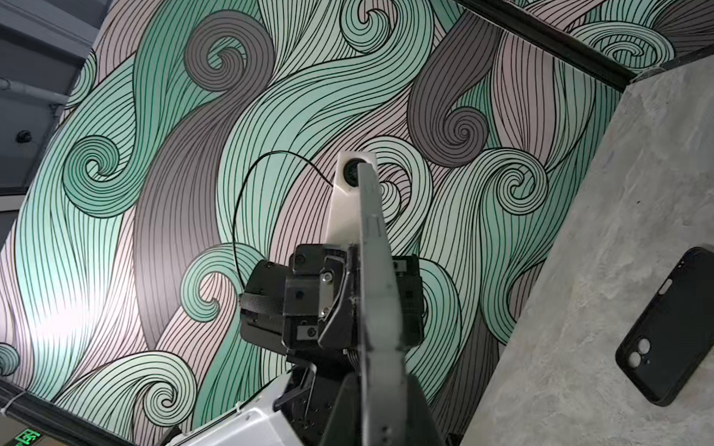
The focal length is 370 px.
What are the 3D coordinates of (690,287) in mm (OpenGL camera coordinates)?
(350, -63, -372)

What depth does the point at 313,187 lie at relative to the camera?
72.3cm

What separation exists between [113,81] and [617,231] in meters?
0.91

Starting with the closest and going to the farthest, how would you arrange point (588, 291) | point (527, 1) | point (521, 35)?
point (588, 291) < point (527, 1) < point (521, 35)

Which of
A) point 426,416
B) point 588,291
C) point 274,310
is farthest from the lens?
point 588,291

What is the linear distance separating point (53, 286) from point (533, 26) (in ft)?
3.40

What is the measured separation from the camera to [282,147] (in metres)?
0.72

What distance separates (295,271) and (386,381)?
8.43 inches

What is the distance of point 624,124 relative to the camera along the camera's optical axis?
592mm

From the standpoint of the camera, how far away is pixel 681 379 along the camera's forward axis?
0.35 meters

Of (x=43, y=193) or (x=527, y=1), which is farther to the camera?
(x=43, y=193)

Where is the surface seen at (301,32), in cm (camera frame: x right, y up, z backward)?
(-10.6, 34.6, -68.8)

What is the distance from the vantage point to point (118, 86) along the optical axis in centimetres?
71.5

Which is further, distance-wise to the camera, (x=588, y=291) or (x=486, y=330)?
(x=486, y=330)

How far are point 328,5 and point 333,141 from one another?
24.6cm

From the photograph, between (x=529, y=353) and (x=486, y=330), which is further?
(x=486, y=330)

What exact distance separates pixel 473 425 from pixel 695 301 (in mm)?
443

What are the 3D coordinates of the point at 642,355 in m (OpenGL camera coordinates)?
(0.315, -0.136, -0.401)

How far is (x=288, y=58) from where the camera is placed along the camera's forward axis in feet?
2.28

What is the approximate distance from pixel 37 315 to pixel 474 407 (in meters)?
0.87

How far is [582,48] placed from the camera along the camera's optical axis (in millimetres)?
645

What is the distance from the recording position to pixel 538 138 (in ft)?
2.28

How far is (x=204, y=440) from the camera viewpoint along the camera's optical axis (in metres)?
0.41
